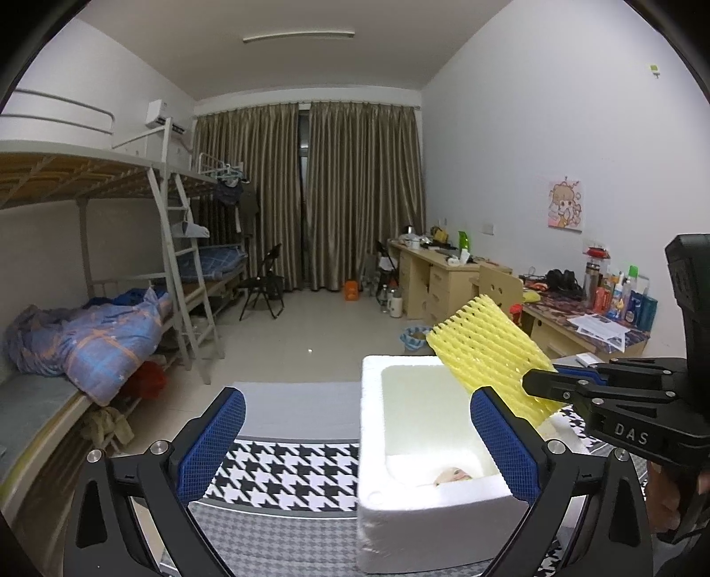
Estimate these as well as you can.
Operator: What depth does the camera see pixel (128, 319) at? Roughly is fine.
Robot: 1.0 metres
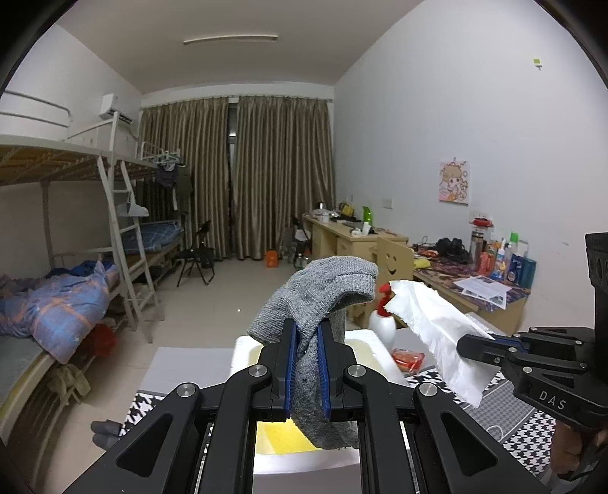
Operator: What depth does the camera see pixel (201, 353) at? Roughly is fine.
Robot: 0.5 metres
